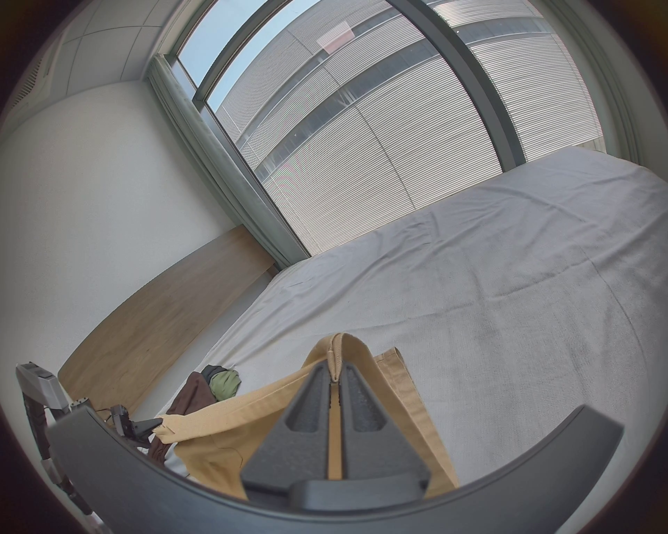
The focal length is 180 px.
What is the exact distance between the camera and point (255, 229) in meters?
1.200

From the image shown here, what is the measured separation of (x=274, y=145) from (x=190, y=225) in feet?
2.533

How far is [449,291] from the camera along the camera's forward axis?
0.300m

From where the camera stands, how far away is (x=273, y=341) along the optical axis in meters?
0.520

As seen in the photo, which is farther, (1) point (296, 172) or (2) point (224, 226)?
(2) point (224, 226)

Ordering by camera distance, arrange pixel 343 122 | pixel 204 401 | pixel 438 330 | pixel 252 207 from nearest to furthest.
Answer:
1. pixel 438 330
2. pixel 204 401
3. pixel 343 122
4. pixel 252 207

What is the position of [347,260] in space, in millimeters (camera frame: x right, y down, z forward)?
(58, -30, 759)

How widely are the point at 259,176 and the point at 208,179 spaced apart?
42.1cm

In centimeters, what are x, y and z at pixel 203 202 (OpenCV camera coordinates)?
(-96.4, -48.0, 111.6)

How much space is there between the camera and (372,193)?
95.5cm

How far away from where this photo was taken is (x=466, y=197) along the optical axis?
22.84 inches

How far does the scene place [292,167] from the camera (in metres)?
1.034

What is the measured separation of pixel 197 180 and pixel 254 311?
1121 millimetres

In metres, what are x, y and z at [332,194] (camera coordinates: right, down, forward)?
(-0.009, -0.436, 1.042)

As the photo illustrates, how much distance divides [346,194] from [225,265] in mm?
869

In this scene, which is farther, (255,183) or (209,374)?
(255,183)

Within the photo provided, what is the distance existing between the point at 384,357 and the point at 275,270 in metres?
1.226

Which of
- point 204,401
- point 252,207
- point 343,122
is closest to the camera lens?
point 204,401

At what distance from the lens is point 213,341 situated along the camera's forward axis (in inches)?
33.11

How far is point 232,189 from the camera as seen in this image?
3.495 ft

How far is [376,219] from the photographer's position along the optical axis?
1.025 meters

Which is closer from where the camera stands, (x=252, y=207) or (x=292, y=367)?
(x=292, y=367)

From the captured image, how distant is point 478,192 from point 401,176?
16.07 inches
